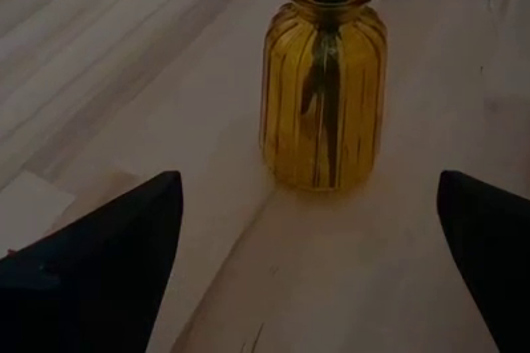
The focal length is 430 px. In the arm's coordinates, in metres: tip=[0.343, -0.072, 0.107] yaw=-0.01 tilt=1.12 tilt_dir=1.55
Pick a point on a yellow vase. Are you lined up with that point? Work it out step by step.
Yellow vase: pixel (324, 74)
Where the gripper would land, going straight down: (289, 337)
Gap right in the picture ≈ 0.013 m
Gap up in the picture ≈ 0.084 m
Picture right, in the arm's axes = (cos(yaw), sin(yaw)) = (cos(-0.01), sin(-0.01)) = (1.000, -0.010)
Picture up, in the arm's axes = (-sin(yaw), cos(yaw)) = (0.010, 1.000)
Move = gap right · picture right + gap up · picture up = 0.013 · (1.000, -0.010) + 0.084 · (0.010, 1.000) = (0.014, 0.084) m
New position = tip + move = (0.343, -0.072) + (0.014, 0.084) = (0.357, 0.012) m
Distance to move = √(0.014² + 0.084²) = 0.085 m
Lined up (within 0.02 m)? 0.085 ≥ 0.02, so no
